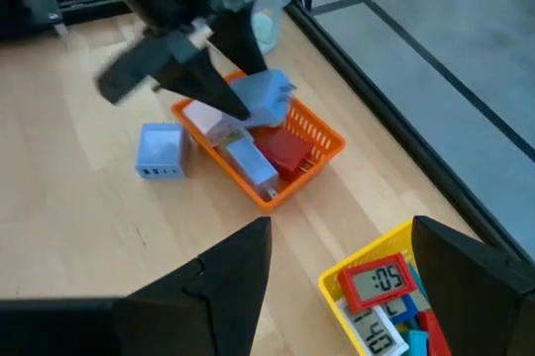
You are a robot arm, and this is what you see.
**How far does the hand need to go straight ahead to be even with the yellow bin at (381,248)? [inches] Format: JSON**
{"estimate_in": 6.4}

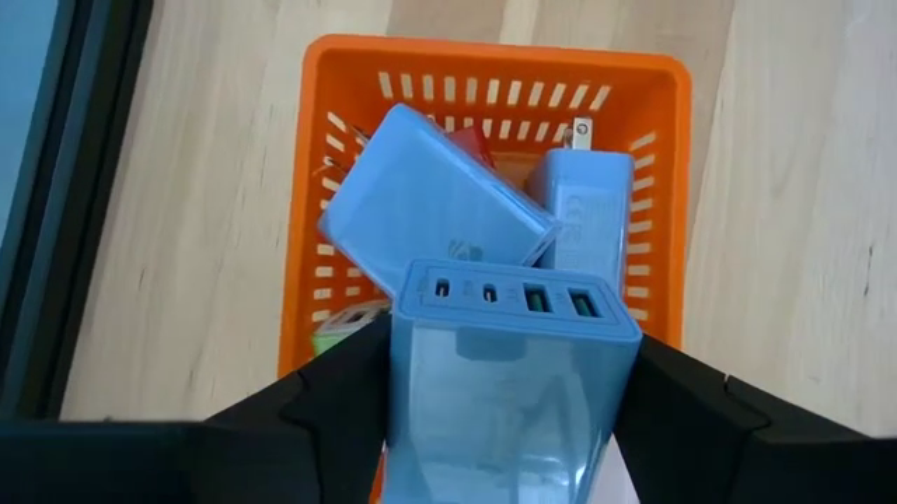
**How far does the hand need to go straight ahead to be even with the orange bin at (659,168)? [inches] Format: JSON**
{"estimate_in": 1.7}

